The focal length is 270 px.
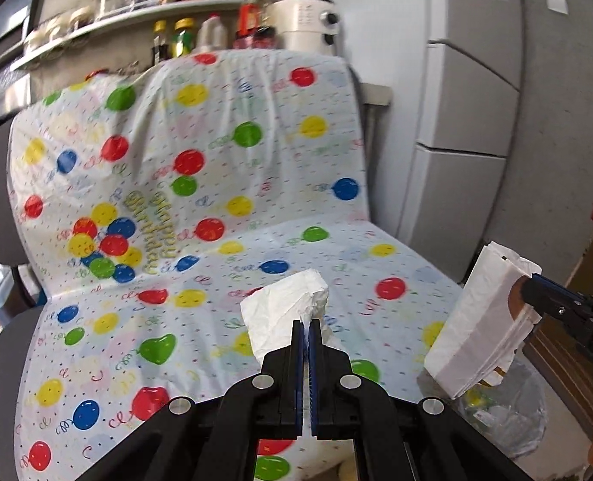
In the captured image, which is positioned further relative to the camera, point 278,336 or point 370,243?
point 370,243

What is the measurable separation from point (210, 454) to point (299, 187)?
458 mm

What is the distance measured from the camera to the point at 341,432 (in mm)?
61

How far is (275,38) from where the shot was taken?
54.9 cm

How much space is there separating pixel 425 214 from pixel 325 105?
38.5cm

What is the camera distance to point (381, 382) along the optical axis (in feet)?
0.78

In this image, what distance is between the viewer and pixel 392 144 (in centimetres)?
63.5

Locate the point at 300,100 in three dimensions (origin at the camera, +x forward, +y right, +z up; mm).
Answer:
(426, 6, 249)

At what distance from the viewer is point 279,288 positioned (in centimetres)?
15.5

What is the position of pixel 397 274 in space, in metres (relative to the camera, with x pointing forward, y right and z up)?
(0.383, 0.154, -0.050)

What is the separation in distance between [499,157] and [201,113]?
2.933ft

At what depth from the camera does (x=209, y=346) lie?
0.879ft

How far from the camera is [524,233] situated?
0.76 m

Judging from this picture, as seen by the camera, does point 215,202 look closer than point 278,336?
No

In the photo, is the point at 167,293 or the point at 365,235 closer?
the point at 167,293

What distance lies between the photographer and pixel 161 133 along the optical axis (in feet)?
1.13

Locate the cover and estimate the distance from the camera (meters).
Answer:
[224,151], 0.402 meters

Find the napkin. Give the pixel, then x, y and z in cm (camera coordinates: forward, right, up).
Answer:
(483, 327), at (16.5, 14.9, -6.6)

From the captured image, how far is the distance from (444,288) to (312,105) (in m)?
0.38
